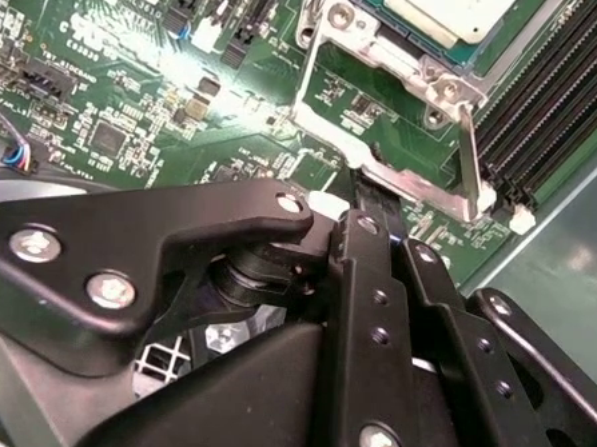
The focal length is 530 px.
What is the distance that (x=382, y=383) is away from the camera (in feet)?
0.24

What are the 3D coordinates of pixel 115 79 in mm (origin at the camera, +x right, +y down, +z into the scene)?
(-66, -52, 193)

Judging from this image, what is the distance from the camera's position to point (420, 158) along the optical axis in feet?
0.68

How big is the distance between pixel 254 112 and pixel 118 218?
121mm

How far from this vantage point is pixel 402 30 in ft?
0.58

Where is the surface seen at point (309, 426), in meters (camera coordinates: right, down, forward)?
(0.001, 0.027, 0.070)

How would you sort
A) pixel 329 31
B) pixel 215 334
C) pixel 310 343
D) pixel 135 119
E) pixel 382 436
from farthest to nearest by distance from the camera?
pixel 215 334
pixel 135 119
pixel 329 31
pixel 310 343
pixel 382 436

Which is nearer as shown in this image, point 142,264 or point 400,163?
point 142,264

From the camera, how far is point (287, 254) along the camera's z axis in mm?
114

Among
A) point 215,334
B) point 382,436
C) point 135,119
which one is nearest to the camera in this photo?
point 382,436

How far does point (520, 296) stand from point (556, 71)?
8.7 cm

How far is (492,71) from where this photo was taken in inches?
7.26

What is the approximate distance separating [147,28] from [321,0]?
6.0cm

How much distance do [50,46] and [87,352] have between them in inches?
6.10

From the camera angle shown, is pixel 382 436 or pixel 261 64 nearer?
pixel 382 436

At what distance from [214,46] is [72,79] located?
60mm

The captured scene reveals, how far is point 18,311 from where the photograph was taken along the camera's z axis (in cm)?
6.7

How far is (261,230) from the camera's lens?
10.4 cm

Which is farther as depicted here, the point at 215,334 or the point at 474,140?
the point at 215,334

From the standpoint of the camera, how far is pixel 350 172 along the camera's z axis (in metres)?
0.15

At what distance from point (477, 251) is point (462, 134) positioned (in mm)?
60

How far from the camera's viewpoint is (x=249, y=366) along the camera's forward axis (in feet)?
0.25

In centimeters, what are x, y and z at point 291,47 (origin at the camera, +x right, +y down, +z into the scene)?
(-0.2, -6.2, 18.5)
